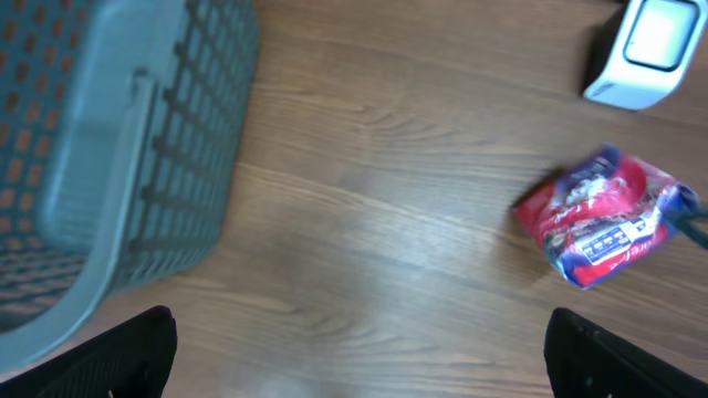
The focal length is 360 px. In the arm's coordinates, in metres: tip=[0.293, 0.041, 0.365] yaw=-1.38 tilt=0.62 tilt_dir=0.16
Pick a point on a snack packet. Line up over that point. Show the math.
Snack packet: at (595, 216)
Where the gripper would land: (347, 274)
Offset right in the image ≈ 0.242 m
Offset up in the image ≈ 0.061 m
Image right, in the arm's axes = (cos(yaw), sin(yaw)) = (cos(-1.38), sin(-1.38)) = (0.190, -0.982)
Image up, in the arm's axes = (-sin(yaw), cos(yaw)) = (0.982, 0.190)
Move = offset right · image right + offset up · image up = 0.242 · (0.190, -0.982) + 0.061 · (0.982, 0.190) = (0.106, -0.226) m
Goal = tip + move = (0.293, 0.041) + (0.106, -0.226) = (0.399, -0.185) m
Length of the move = √(0.106² + (-0.226)²) = 0.250 m
Already lined up (within 0.02 m)? 0.250 ≥ 0.02, so no
